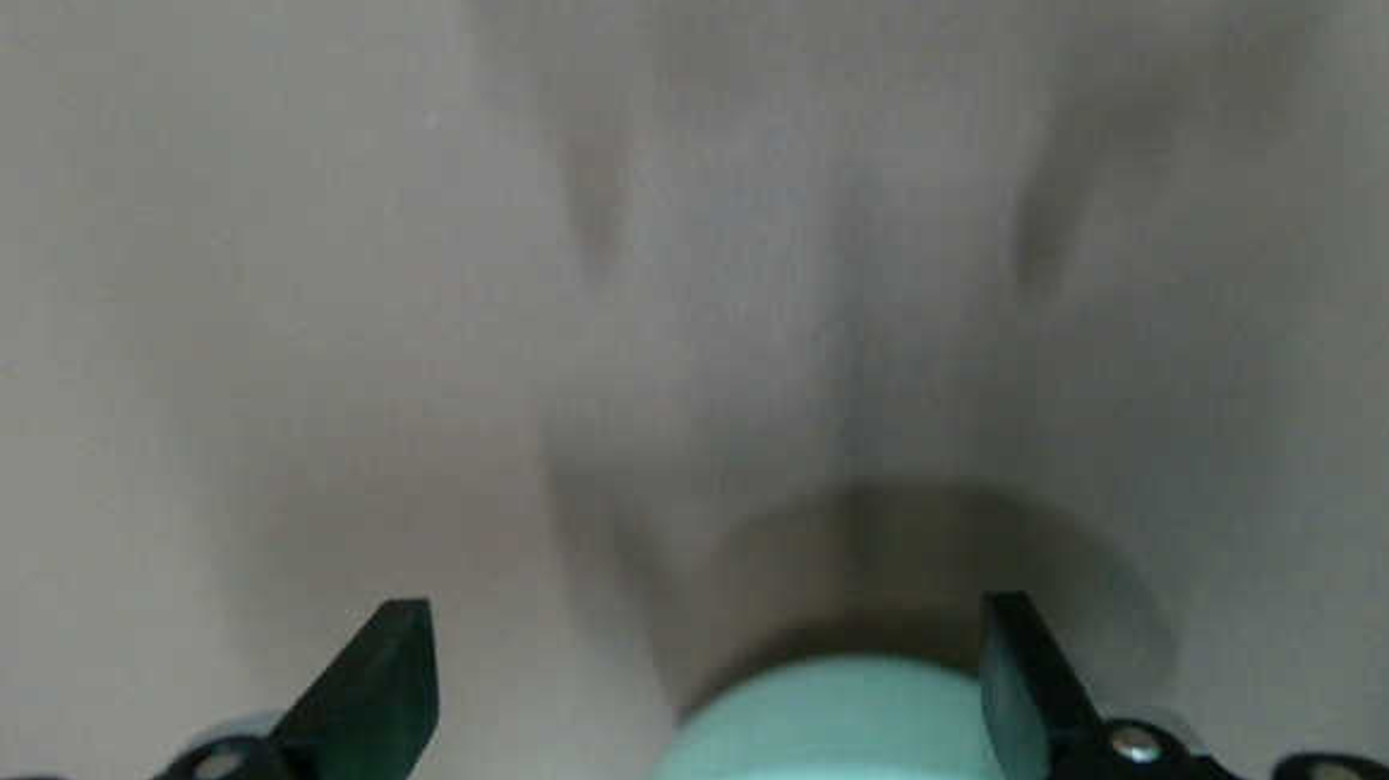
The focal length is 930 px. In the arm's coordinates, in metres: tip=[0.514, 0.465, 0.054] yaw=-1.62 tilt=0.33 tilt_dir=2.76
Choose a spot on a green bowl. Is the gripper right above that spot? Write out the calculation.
Green bowl: pixel (828, 759)
Spot straight below the gripper: (748, 435)
Error right in the picture ≈ 0.022 m
Error up in the picture ≈ -0.036 m
Picture right, in the arm's axes = (cos(yaw), sin(yaw)) = (cos(-1.62), sin(-1.62)) = (-0.049, -0.999)
Picture up, in the arm's axes = (-sin(yaw), cos(yaw)) = (0.999, -0.049)
Move = error right * picture right + error up * picture up = 0.022 * (-0.049, -0.999) + (-0.036) * (0.999, -0.049) = (-0.037, -0.020) m
Goal = tip + move = (0.514, 0.465) + (-0.037, -0.020) = (0.477, 0.445) m
Length of the move = sqrt((-0.037)^2 + (-0.020)^2) = 0.042 m
Lined up (within 0.02 m)? 0.042 >= 0.02, so no
